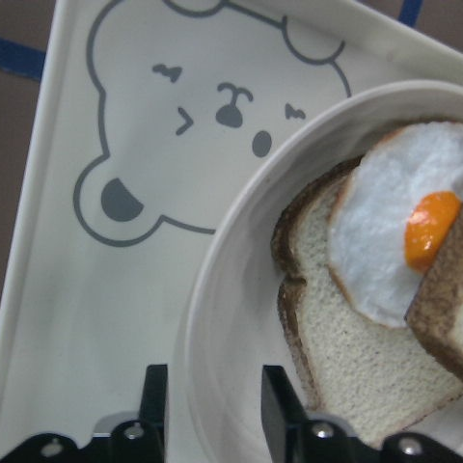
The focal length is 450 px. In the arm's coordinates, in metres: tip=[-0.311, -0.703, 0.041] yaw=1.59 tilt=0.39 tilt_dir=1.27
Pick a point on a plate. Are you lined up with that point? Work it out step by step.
Plate: pixel (233, 330)
Going straight down, the gripper lands at: (189, 362)
Offset right in the picture ≈ 0.021 m
Offset up in the picture ≈ 0.010 m
Picture right, in the arm's axes = (cos(yaw), sin(yaw)) = (cos(1.59), sin(1.59)) = (-0.019, 1.000)
Picture up, in the arm's axes = (-sin(yaw), cos(yaw)) = (-1.000, -0.019)
Move = offset right · picture right + offset up · picture up = 0.021 · (-0.019, 1.000) + 0.010 · (-1.000, -0.019) = (-0.010, 0.021) m
New position = tip + move = (-0.311, -0.703) + (-0.010, 0.021) = (-0.321, -0.682) m
Distance to move = √((-0.010)² + 0.021²) = 0.023 m
Lined up (within 0.02 m)? 0.023 ≥ 0.02, so no
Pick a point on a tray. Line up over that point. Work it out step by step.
Tray: pixel (168, 100)
Going straight down, the gripper lands at: (189, 362)
Offset right in the picture ≈ -0.003 m
Offset up in the picture ≈ 0.103 m
Picture right, in the arm's axes = (cos(yaw), sin(yaw)) = (cos(1.59), sin(1.59)) = (-0.019, 1.000)
Picture up, in the arm's axes = (-sin(yaw), cos(yaw)) = (-1.000, -0.019)
Move = offset right · picture right + offset up · picture up = -0.003 · (-0.019, 1.000) + 0.103 · (-1.000, -0.019) = (-0.103, -0.005) m
New position = tip + move = (-0.311, -0.703) + (-0.103, -0.005) = (-0.414, -0.708) m
Distance to move = √((-0.103)² + (-0.005)²) = 0.103 m
Already lined up (within 0.02 m)? 0.103 ≥ 0.02, so no
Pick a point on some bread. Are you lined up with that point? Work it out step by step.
Bread: pixel (367, 373)
Going straight down, the gripper lands at: (189, 362)
Offset right in the picture ≈ 0.092 m
Offset up in the picture ≈ -0.024 m
Picture right, in the arm's axes = (cos(yaw), sin(yaw)) = (cos(1.59), sin(1.59)) = (-0.019, 1.000)
Picture up, in the arm's axes = (-sin(yaw), cos(yaw)) = (-1.000, -0.019)
Move = offset right · picture right + offset up · picture up = 0.092 · (-0.019, 1.000) + (-0.024) · (-1.000, -0.019) = (0.022, 0.092) m
New position = tip + move = (-0.311, -0.703) + (0.022, 0.092) = (-0.289, -0.611) m
Distance to move = √(0.022² + 0.092²) = 0.095 m
Lined up (within 0.02 m)? 0.095 ≥ 0.02, so no
